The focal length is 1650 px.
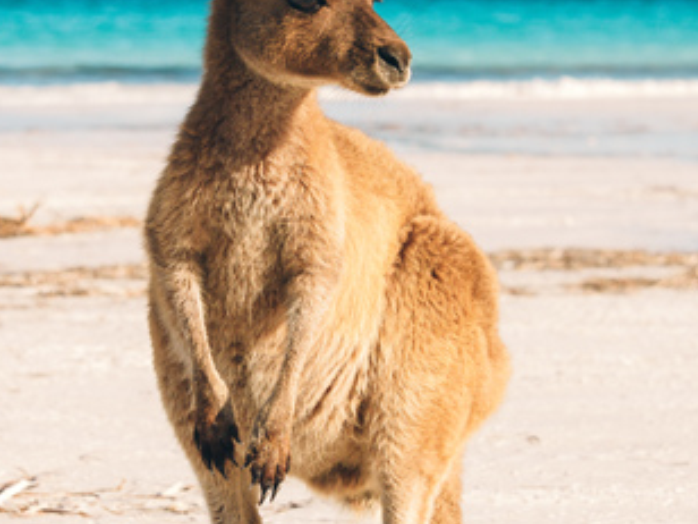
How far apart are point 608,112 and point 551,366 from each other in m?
11.6

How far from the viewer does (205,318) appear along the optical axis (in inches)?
117

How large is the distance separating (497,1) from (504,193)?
3590 cm

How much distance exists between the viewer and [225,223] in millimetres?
2910

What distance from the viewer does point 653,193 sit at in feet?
33.6

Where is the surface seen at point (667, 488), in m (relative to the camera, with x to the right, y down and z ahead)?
(0.81, 0.58, 4.22)

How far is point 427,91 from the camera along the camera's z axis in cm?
2020

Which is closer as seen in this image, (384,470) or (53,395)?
(384,470)

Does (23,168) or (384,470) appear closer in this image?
(384,470)

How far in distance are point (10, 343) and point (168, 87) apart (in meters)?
15.0

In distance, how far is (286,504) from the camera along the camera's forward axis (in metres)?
4.19

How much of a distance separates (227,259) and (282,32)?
0.41 meters

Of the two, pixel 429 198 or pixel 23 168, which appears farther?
pixel 23 168

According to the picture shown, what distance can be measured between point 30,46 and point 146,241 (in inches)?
1039

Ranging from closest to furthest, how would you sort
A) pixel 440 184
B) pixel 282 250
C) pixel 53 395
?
pixel 282 250 → pixel 53 395 → pixel 440 184

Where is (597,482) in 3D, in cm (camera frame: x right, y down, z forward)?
(64, 57, 428)

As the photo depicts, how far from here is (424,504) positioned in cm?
296

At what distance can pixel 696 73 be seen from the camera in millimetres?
24350

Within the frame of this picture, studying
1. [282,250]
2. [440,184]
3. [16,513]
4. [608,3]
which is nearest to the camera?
[282,250]

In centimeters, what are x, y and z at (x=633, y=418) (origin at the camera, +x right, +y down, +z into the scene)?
(84, 46, 488)

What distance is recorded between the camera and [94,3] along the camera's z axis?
43.2 metres

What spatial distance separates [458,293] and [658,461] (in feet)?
5.26

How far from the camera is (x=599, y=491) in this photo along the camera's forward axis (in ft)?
13.8
